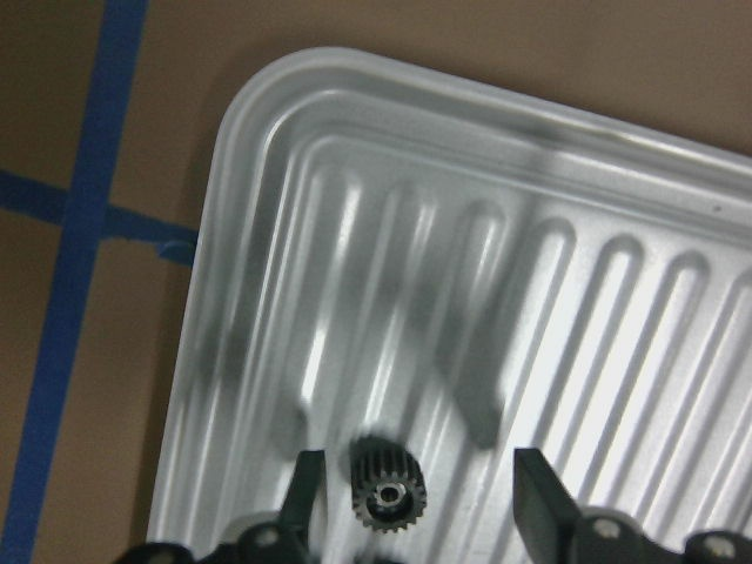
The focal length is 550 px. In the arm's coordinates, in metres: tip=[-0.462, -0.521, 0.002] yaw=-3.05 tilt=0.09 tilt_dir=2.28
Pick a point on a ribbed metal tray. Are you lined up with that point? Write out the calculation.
Ribbed metal tray: pixel (589, 306)
Where the gripper would land: (418, 478)
Offset right in the image: about 0.049 m
Offset up in the image: about 0.051 m
Image right, in the arm's axes = (cos(yaw), sin(yaw)) = (cos(-3.05), sin(-3.05)) = (-0.996, -0.091)
Image up, in the arm's axes = (-sin(yaw), cos(yaw)) = (0.091, -0.996)
Move = offset right * image right + offset up * image up = 0.049 * (-0.996, -0.091) + 0.051 * (0.091, -0.996) = (-0.044, -0.055) m
Goal = tip + move = (-0.462, -0.521) + (-0.044, -0.055) = (-0.506, -0.576) m
Distance to move = sqrt((-0.044)^2 + (-0.055)^2) = 0.070 m
Lined up (within 0.02 m)? 0.070 >= 0.02, so no
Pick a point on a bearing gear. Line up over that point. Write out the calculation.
Bearing gear: pixel (378, 495)
Where the gripper would land: (418, 478)
Offset right in the image: about -0.012 m
Offset up in the image: about -0.002 m
Image right, in the arm's axes = (cos(yaw), sin(yaw)) = (cos(-3.05), sin(-3.05)) = (-0.996, -0.091)
Image up, in the arm's axes = (-sin(yaw), cos(yaw)) = (0.091, -0.996)
Move = offset right * image right + offset up * image up = -0.012 * (-0.996, -0.091) + (-0.002) * (0.091, -0.996) = (0.012, 0.003) m
Goal = tip + move = (-0.462, -0.521) + (0.012, 0.003) = (-0.450, -0.518) m
Distance to move = sqrt(0.012^2 + 0.003^2) = 0.012 m
Already lined up (within 0.02 m)? 0.012 < 0.02, so yes
